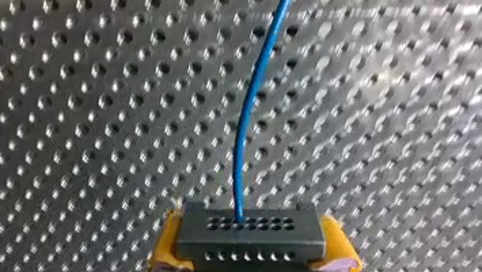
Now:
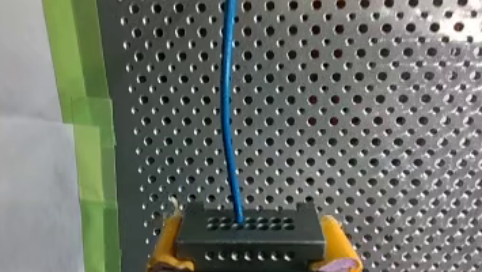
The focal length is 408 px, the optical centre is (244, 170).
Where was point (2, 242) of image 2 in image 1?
out of view
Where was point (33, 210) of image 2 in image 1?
out of view
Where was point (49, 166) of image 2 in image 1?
out of view
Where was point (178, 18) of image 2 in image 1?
out of view
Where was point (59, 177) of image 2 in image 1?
out of view
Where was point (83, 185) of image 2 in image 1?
out of view
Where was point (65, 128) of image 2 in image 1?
out of view
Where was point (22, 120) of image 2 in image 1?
out of view
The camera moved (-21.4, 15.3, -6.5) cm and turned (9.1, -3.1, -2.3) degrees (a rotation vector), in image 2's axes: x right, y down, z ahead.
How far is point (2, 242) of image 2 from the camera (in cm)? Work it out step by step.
In image 1: out of view, so can't triangulate
Depth by eye ≈ 47.4 cm
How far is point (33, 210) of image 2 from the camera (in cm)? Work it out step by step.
In image 1: out of view, so can't triangulate
Depth by eye ≈ 45.0 cm
